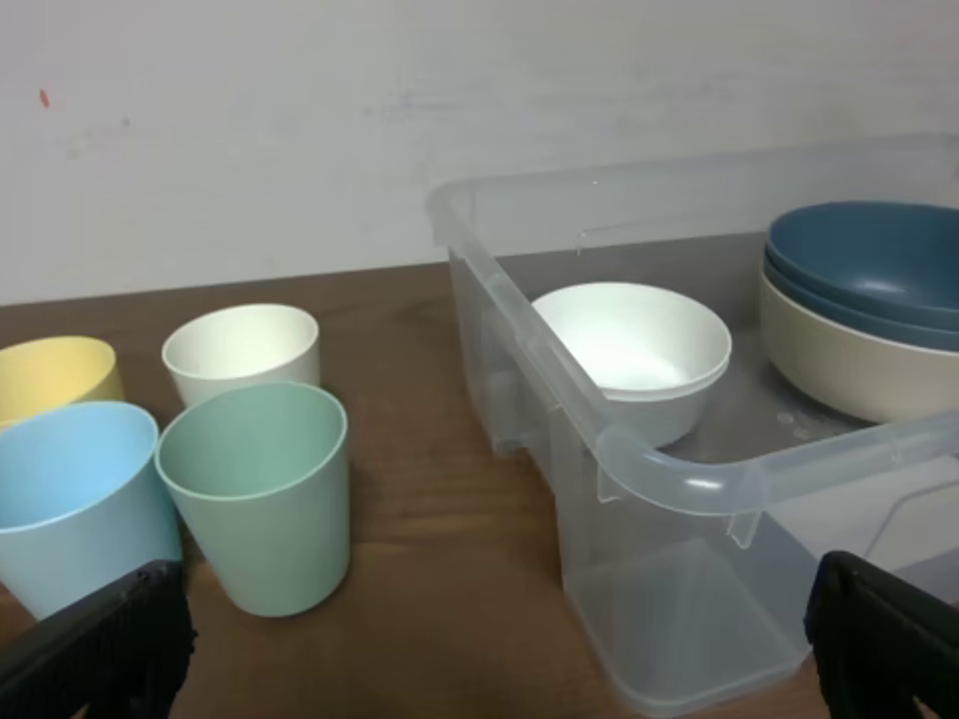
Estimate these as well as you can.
[request] Which horizontal direction should the blue bowl near (x=936, y=268) be moved so that it is in the centre of the image, not off to one side?
a: right
b: left
[reply] b: left
[request] Which side of the image would the blue bowl near (x=936, y=268) move toward on its way to the pale green cup near (x=252, y=448), the left or the right?
a: left
b: right
[reply] a: left
[request] So in this frame, is the gripper off to the left or the right of the yellow cup near (x=48, y=372)?
a: right
b: left
[reply] a: right
[request] Which way, left or right, should the light blue cup near (x=34, y=538) be dragged across the image to reach the blue bowl near (x=936, y=268)?
a: left
b: right
[reply] b: right
[request] To head to the light blue cup near (x=34, y=538), should the blue bowl near (x=936, y=268) move down or up in the image?
a: up
b: down
[reply] b: down
